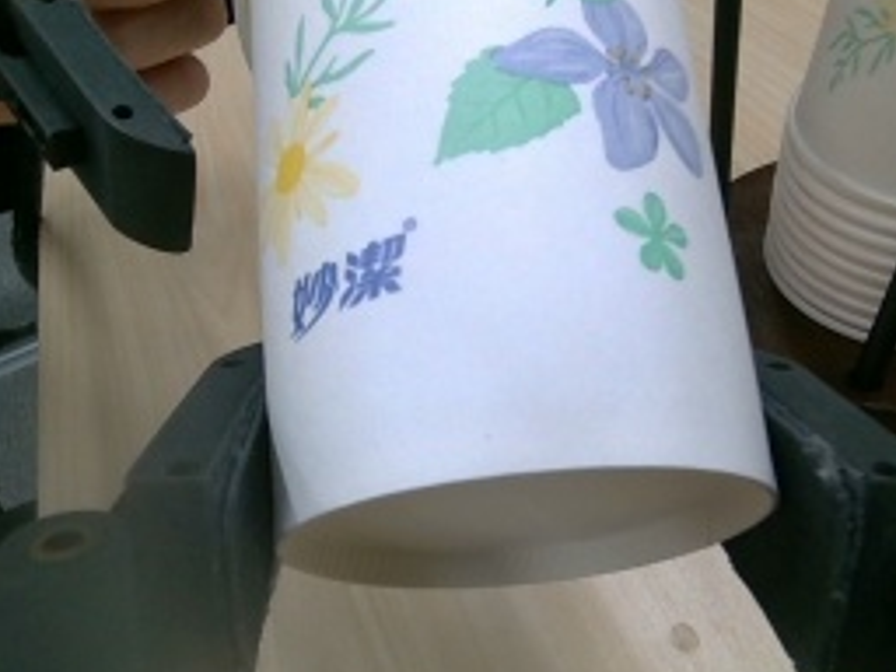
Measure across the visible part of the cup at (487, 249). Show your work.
Actual span ≈ 4.4 cm
Edges: (264, 266), (725, 231)
Span in pixels = √((725 − 264)² + (266 − 231)²) = 462 px
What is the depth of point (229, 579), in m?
0.062
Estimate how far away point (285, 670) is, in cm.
18.1
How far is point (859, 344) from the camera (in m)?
0.196
